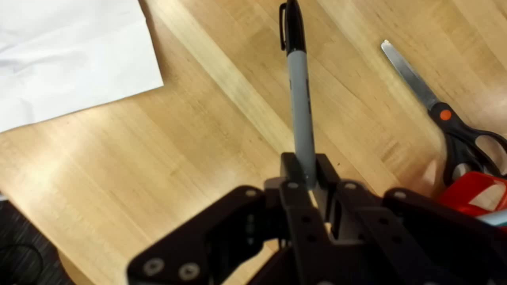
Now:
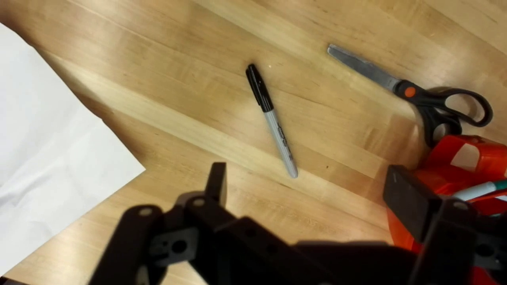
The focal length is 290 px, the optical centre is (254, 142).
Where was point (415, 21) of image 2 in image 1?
[468, 53]
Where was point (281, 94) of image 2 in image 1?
[322, 70]
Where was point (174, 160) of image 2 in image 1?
[192, 94]
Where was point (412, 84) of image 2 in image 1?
[450, 109]
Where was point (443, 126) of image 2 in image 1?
[464, 166]
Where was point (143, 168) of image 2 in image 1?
[161, 83]
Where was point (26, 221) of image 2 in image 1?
[16, 93]
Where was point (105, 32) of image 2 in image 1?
out of view
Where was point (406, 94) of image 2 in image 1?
[441, 116]
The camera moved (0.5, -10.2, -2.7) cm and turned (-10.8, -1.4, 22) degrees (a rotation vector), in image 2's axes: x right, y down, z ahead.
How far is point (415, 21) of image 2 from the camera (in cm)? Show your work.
In image 1: (468, 53)
Lens distortion: small
Without the rotation = (468, 53) rotated by (10.8, 1.4, -22) degrees = (437, -101)
Disparity in y = -101 - 21 = -122 px
Pixels from centre = -101 - 142 = -243 px
Depth = (focal length × move down - pixels from centre × move ahead) / disparity = (290 × (-10.2) - (-243) × (-2.7)) / (-122) = (-2958 - 656.1) / (-122) = -3614.1 / (-122) = 29.6 cm
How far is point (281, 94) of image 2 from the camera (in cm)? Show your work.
In image 1: (322, 70)
Lens distortion: small
Without the rotation = (322, 70) rotated by (10.8, 1.4, -22) degrees = (289, -15)
Disparity in y = -15 - 94 = -109 px
Pixels from centre = -15 - 142 = -157 px
Depth = (focal length × move down - pixels from centre × move ahead) / disparity = (290 × (-10.2) - (-157) × (-2.7)) / (-109) = (-2958 - 423.9) / (-109) = -3381.9 / (-109) = 31.0 cm
